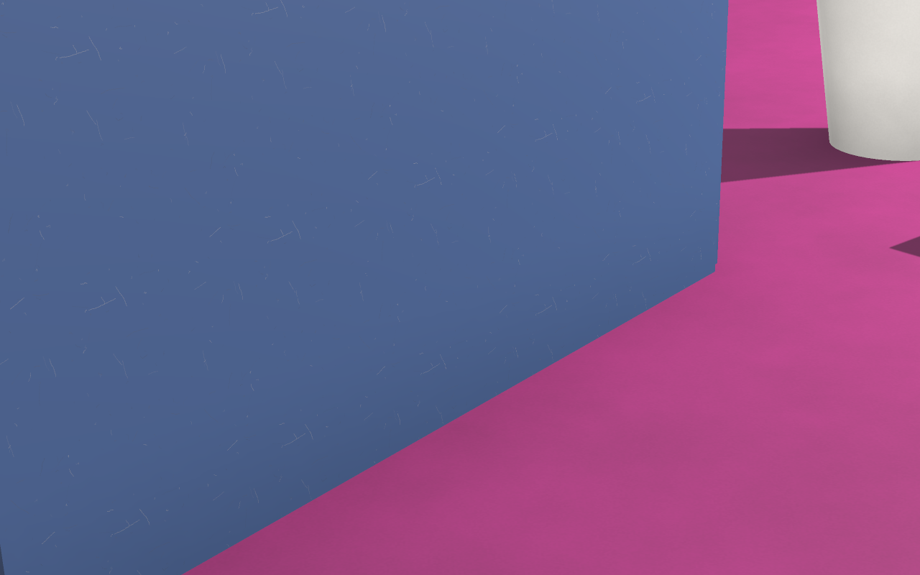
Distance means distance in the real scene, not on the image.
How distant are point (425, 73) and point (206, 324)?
3.45 inches

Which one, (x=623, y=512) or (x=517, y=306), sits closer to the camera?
(x=623, y=512)

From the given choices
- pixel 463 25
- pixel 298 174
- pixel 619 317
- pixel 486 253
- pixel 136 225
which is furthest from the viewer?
pixel 619 317

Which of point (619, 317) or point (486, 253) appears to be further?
point (619, 317)

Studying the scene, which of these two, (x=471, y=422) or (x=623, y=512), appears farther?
(x=471, y=422)

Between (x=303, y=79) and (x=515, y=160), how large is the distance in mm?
89

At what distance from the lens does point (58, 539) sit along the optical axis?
1.041 feet

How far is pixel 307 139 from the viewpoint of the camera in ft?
1.15

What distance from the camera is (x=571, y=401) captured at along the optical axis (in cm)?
43.0

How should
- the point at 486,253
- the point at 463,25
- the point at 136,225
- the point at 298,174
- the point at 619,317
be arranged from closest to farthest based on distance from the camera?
the point at 136,225 → the point at 298,174 → the point at 463,25 → the point at 486,253 → the point at 619,317

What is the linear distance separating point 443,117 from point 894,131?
1.019 feet

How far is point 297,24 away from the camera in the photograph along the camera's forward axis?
0.34 metres

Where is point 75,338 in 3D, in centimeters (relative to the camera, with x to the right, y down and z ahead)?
(-7.8, 1.0, 31.0)

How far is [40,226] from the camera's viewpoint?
0.30 metres

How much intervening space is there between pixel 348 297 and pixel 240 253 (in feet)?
0.13

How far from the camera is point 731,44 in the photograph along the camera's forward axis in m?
0.86

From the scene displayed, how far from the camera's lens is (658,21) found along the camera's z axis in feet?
1.51

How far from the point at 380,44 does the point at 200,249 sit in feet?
0.23

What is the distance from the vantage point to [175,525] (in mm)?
344

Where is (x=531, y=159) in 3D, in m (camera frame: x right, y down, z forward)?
(0.020, -0.035, 0.424)

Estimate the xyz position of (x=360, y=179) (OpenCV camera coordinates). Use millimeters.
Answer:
(-24, -26, 368)

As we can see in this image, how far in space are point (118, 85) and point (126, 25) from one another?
1.2cm

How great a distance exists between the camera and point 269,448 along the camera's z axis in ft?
1.19
